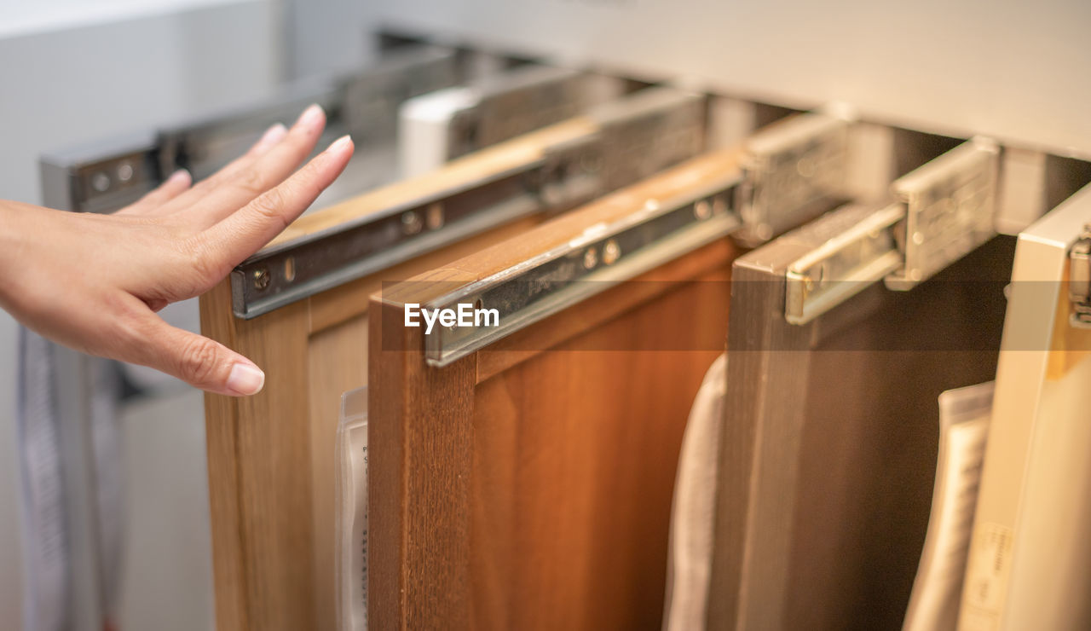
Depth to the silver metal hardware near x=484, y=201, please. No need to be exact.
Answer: About 91 centimetres
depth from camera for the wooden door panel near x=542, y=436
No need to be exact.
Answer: About 83 centimetres
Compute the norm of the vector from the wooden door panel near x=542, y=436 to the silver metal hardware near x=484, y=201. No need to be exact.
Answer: About 16 centimetres
